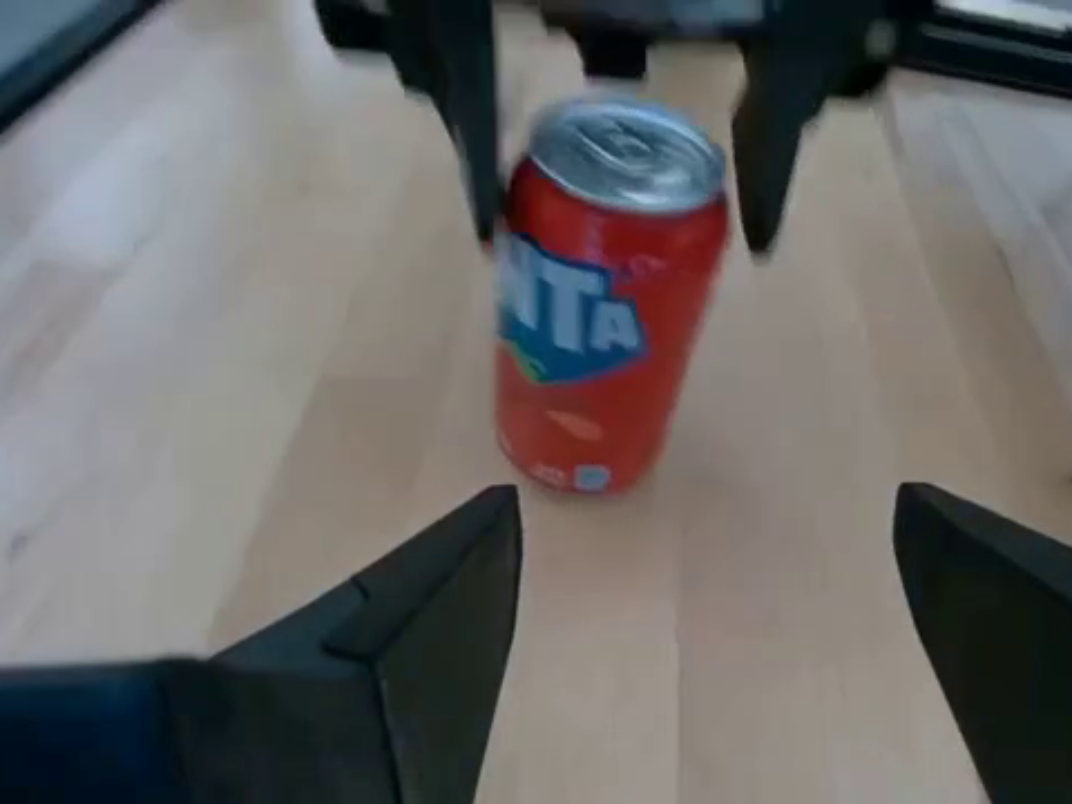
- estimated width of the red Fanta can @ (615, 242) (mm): 59
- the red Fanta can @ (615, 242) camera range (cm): 17.9
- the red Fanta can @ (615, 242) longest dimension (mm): 123
